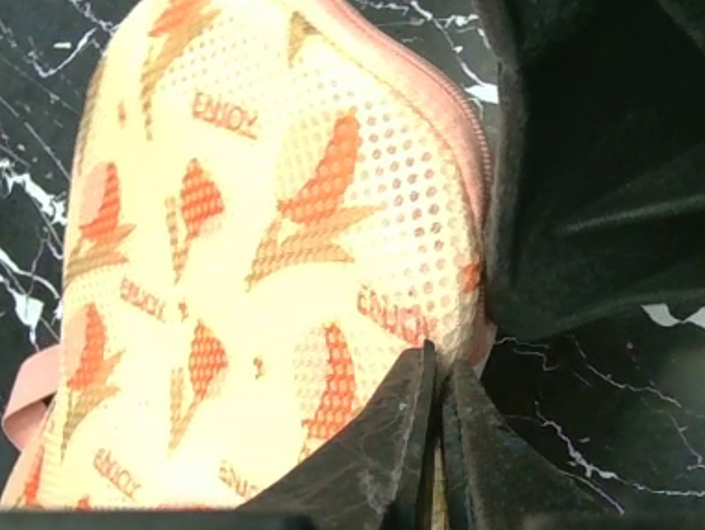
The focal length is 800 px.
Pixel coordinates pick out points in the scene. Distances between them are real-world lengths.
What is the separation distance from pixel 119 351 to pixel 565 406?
135 millimetres

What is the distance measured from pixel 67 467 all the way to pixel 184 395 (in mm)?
57

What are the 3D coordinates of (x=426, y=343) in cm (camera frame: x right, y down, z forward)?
(1.4, 1.5, 14.7)

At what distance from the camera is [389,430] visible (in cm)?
10.6

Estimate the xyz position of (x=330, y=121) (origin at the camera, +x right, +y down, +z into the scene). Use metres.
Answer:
(-0.004, -0.029, 0.166)

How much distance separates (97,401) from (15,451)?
16.9 cm

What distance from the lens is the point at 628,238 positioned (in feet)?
0.423

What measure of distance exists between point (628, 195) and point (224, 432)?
0.122 meters

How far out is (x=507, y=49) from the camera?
0.294 ft

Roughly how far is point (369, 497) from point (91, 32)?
0.346 meters

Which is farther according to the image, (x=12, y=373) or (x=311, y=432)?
(x=12, y=373)

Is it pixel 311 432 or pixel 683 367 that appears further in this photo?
pixel 683 367

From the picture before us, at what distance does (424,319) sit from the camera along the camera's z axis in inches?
5.92

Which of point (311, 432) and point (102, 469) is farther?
point (102, 469)

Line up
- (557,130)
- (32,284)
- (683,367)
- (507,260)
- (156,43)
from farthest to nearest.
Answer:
(32,284), (683,367), (156,43), (507,260), (557,130)

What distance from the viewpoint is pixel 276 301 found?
0.182 m

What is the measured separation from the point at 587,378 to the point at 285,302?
115 mm

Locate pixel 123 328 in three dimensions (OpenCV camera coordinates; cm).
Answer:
(-6.1, 1.7, 22.4)

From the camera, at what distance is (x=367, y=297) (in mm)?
160

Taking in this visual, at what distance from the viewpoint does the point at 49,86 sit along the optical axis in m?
0.392

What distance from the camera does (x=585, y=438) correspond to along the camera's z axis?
245 mm

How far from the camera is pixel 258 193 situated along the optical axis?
183 millimetres

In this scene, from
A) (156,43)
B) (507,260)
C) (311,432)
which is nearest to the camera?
(507,260)
